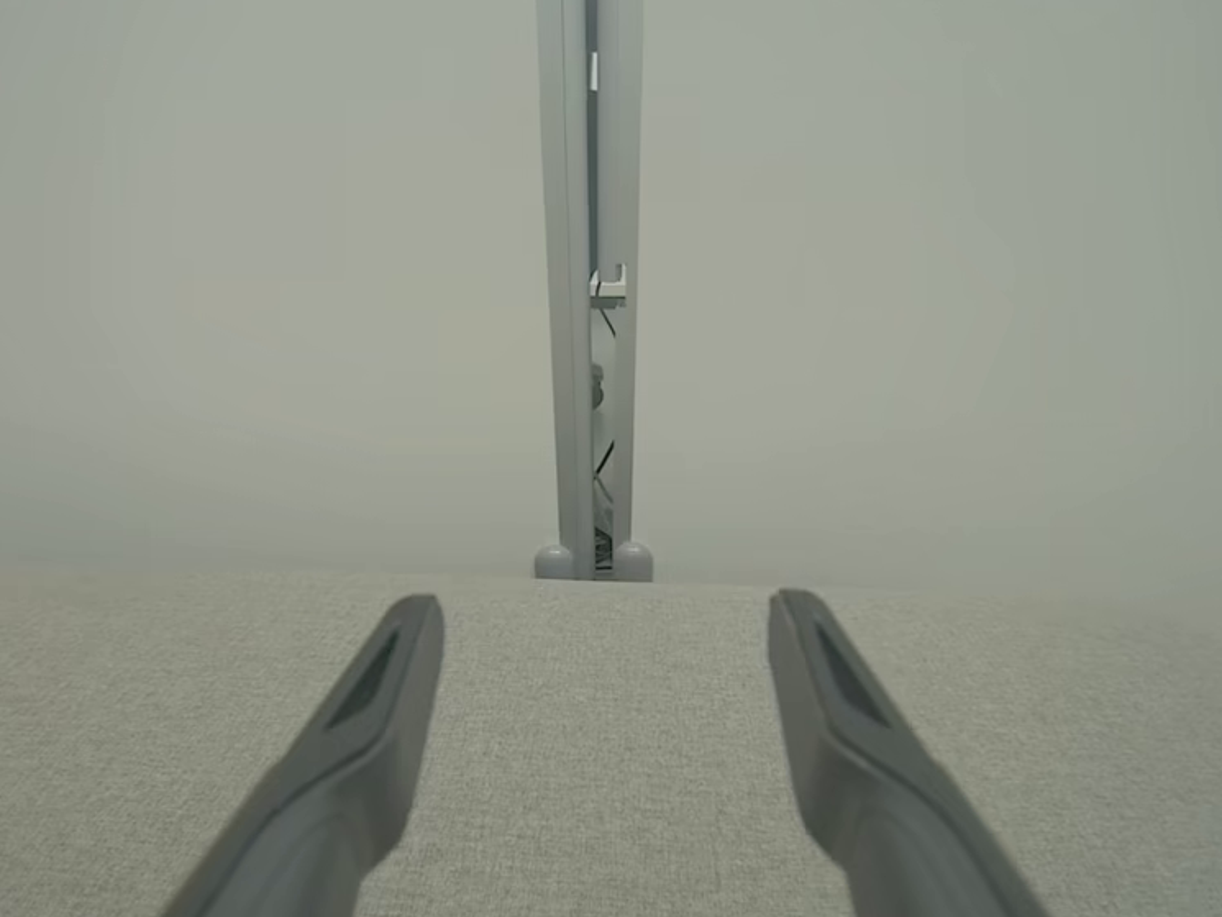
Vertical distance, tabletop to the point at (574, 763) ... 0.000 metres
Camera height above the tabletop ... 0.222 metres
